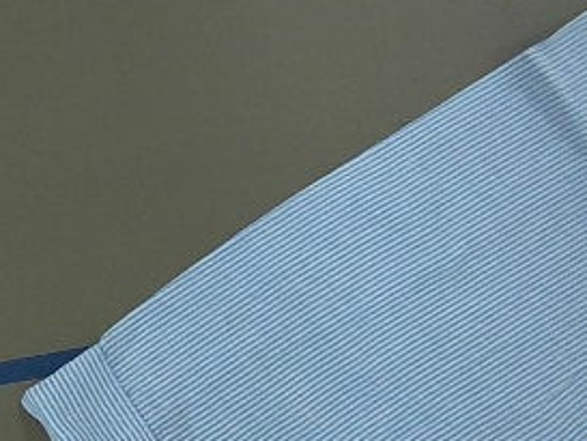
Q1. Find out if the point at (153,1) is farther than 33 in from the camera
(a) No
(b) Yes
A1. (a)

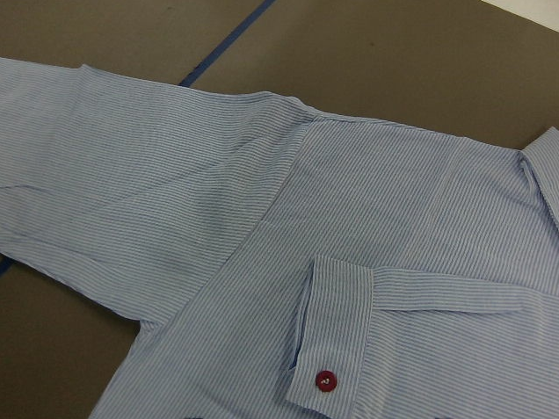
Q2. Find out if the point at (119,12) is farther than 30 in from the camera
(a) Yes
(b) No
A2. (b)

